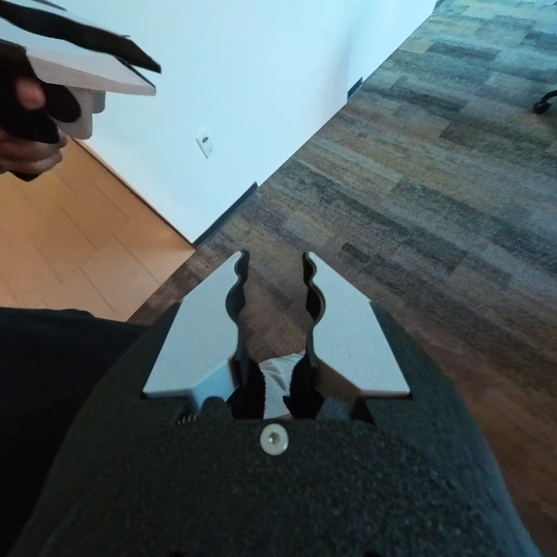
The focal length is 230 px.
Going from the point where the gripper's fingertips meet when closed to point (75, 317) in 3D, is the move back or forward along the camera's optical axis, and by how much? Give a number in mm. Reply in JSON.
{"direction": "forward", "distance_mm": 84}

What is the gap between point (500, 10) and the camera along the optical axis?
68.07 inches

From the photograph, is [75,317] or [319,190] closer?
[75,317]

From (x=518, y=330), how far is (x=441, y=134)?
1202mm

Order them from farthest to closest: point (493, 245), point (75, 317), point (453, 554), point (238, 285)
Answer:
point (493, 245) > point (75, 317) > point (238, 285) > point (453, 554)

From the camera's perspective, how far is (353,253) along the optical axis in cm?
128.9

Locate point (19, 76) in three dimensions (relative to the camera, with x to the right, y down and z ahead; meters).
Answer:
(-0.158, -0.123, 0.142)

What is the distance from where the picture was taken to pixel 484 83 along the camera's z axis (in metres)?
1.526

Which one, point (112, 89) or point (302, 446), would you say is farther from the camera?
point (112, 89)

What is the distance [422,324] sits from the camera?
1.101 metres

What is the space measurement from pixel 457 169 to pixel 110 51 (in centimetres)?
171.1

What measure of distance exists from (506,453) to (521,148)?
5.075 feet

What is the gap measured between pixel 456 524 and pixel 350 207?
149.0 cm

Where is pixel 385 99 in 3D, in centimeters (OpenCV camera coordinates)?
(75.3, -125.4, 164.1)

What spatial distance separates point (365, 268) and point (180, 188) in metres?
1.026

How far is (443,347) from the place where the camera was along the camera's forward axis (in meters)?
1.052

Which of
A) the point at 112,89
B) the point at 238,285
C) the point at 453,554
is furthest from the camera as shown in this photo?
the point at 112,89

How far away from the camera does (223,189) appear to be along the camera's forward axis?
4.441ft

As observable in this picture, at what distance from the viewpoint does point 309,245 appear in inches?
53.46

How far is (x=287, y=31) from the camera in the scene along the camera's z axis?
1.068 m

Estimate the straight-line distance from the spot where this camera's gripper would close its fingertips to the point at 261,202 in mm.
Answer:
1465

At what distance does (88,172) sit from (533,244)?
3.040 m

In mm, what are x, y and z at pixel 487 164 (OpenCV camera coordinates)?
(1183, -643, 1322)

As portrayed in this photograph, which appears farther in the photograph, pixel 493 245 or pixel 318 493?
pixel 493 245

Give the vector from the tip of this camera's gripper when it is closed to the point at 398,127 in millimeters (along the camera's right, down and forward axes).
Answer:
(792, -980, 1386)

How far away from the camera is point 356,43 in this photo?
56.66 inches

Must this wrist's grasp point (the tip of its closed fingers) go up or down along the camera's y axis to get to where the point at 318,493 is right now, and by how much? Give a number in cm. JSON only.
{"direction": "down", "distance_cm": 5.4}
